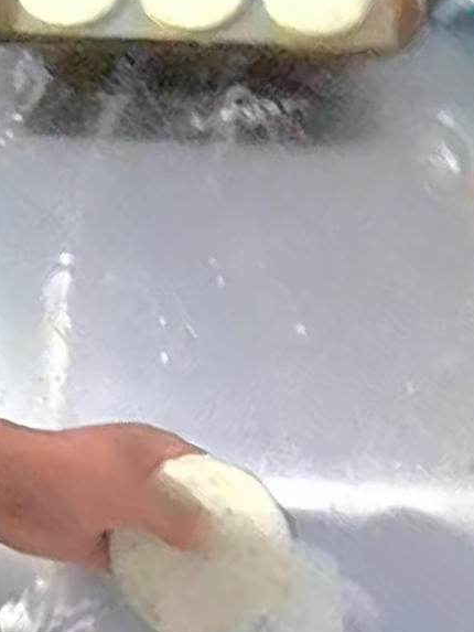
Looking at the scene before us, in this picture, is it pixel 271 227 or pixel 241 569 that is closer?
pixel 241 569

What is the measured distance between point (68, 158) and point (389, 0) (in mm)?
324

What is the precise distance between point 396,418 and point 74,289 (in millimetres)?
290

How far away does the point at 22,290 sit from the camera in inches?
29.26

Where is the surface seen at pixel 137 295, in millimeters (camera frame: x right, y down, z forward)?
(-87, -19, 747)

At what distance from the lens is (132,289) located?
0.748m

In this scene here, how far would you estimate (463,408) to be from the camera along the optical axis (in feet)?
2.420

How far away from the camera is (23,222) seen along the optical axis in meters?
0.757

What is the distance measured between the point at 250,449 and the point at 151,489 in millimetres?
251

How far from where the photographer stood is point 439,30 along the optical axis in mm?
810

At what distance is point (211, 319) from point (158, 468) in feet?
0.903

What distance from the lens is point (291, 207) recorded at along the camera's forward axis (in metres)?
0.769

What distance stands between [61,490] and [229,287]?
1.057ft

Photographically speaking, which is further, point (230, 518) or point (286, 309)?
point (286, 309)

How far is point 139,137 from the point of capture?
78.4 cm

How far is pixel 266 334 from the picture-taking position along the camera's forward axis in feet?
2.439

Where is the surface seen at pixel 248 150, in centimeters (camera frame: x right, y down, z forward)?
(1.1, -15.3, 78.7)

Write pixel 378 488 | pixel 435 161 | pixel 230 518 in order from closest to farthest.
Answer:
pixel 230 518 → pixel 378 488 → pixel 435 161

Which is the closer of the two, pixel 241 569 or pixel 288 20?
pixel 241 569

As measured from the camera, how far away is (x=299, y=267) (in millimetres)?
754

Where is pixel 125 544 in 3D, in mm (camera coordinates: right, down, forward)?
(-62, 124, 488)

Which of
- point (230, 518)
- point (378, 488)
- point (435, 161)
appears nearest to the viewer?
point (230, 518)

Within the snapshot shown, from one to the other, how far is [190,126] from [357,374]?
0.269m
